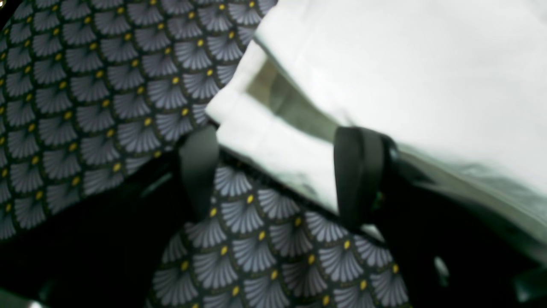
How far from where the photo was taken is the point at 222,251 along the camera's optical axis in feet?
0.531

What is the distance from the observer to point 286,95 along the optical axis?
19.0cm

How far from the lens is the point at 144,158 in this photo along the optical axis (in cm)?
17.5

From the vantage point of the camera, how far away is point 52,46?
0.192 metres

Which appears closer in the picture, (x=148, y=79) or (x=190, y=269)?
(x=190, y=269)

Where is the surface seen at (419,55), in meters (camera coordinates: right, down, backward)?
(0.127, -0.090, -0.207)

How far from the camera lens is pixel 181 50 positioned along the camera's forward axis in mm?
198

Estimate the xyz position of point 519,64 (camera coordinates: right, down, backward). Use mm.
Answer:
(223, -84, -210)

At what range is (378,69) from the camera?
201 mm

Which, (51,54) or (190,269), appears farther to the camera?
(51,54)

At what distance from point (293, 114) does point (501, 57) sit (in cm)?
20.4

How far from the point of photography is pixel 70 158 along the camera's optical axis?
0.559 feet

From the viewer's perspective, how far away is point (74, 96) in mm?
182

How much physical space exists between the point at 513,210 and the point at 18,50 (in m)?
0.418

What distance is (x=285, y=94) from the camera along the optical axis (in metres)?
0.191

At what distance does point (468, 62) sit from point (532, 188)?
11.7 centimetres

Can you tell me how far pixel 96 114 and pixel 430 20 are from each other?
305 mm

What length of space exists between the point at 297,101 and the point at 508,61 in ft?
0.664

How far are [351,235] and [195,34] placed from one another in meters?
0.209

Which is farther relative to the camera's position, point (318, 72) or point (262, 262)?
point (318, 72)

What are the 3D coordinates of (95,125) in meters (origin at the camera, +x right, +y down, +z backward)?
(-0.141, -0.024, -0.177)
